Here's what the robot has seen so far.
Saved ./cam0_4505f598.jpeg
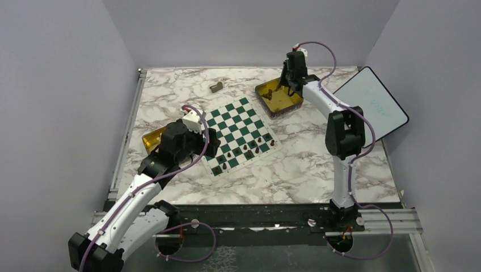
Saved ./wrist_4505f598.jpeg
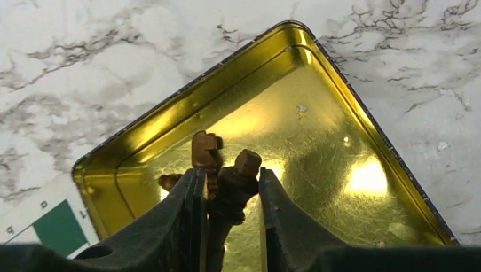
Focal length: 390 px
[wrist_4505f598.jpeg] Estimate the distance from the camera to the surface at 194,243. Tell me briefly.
11.1 cm.

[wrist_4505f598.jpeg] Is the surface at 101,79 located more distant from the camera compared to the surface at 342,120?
yes

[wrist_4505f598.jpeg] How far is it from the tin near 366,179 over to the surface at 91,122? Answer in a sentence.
They're about 20.5 cm apart.

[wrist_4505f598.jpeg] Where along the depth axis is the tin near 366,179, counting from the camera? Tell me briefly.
24.3 cm or so.

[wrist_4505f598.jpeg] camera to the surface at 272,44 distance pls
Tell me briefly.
Around 23.4 cm.

